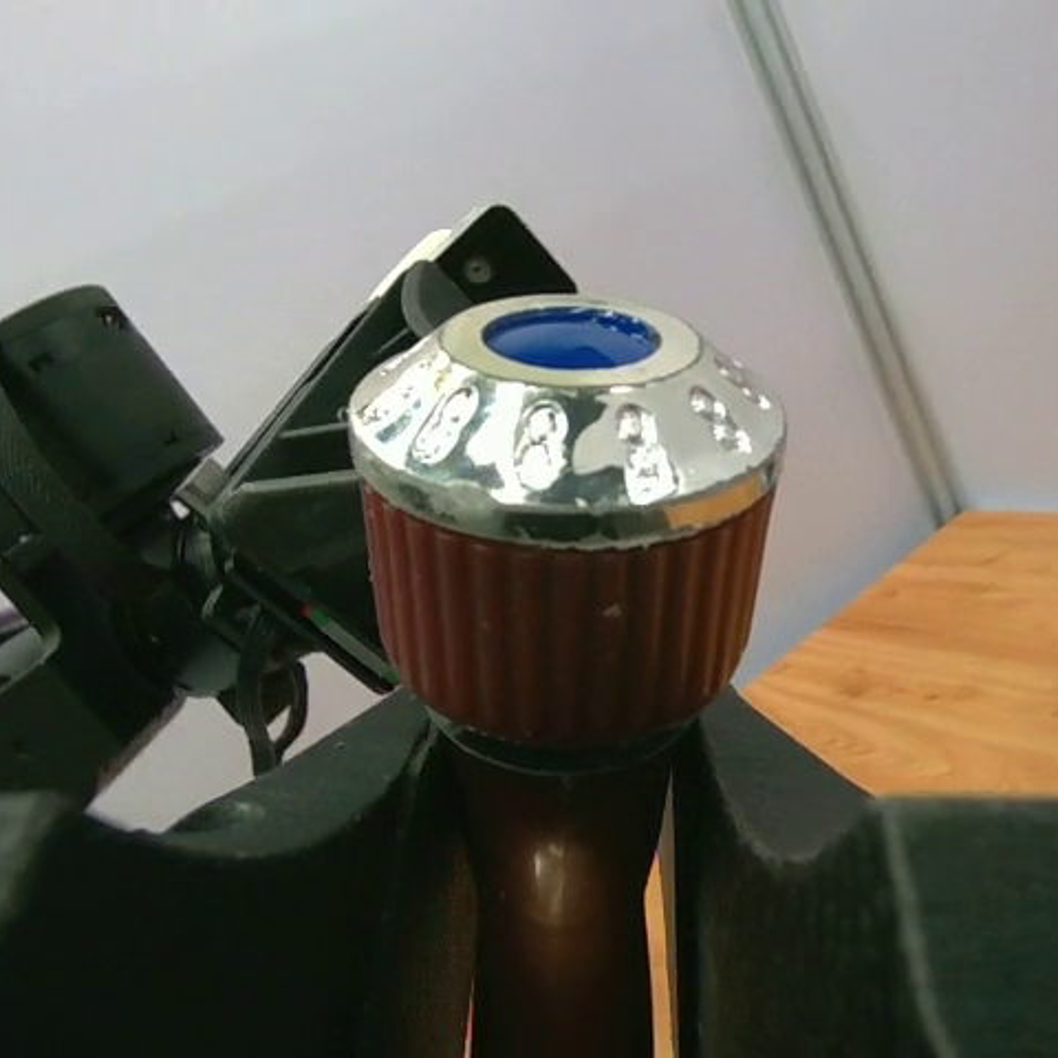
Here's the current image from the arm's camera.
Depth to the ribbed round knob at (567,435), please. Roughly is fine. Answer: 7 centimeters, roughly.
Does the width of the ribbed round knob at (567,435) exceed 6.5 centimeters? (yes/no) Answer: No.
